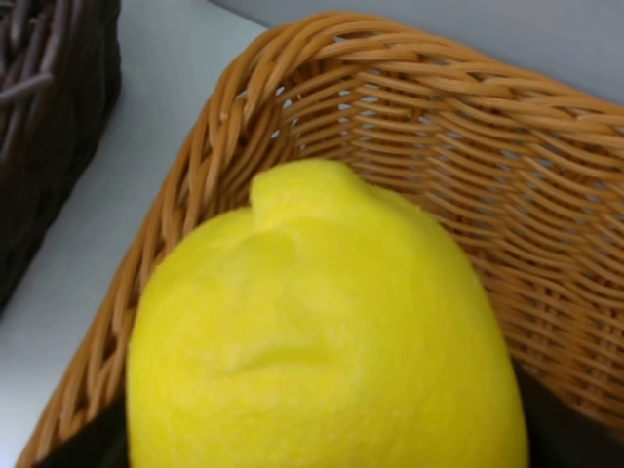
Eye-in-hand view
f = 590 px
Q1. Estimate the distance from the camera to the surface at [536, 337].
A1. 7.5 in

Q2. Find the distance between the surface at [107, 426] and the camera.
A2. 4.0 in

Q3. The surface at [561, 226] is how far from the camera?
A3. 7.0 in

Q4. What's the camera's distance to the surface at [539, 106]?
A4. 6.0 in

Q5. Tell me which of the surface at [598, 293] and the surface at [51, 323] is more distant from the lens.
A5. the surface at [51, 323]

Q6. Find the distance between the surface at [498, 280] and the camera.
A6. 7.7 in

